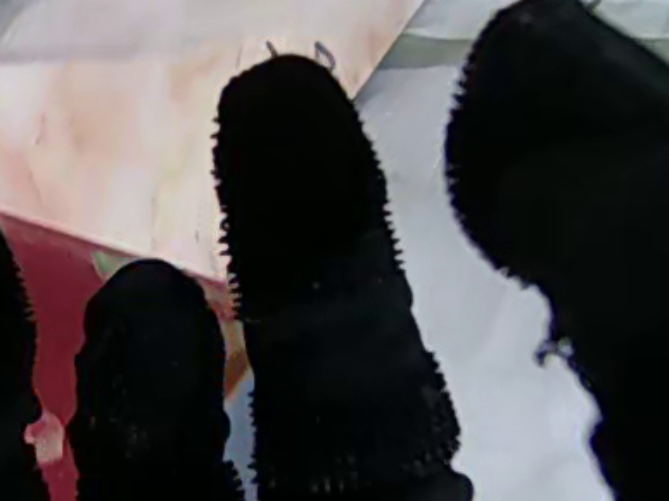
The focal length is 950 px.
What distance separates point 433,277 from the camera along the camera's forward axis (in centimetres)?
68.3

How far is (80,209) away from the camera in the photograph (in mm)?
462

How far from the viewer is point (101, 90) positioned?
17.95 inches

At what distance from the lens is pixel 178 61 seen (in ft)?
1.745

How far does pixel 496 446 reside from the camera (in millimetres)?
550

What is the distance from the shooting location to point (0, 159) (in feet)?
1.270

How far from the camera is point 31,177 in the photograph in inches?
16.29

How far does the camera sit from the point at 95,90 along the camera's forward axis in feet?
1.484
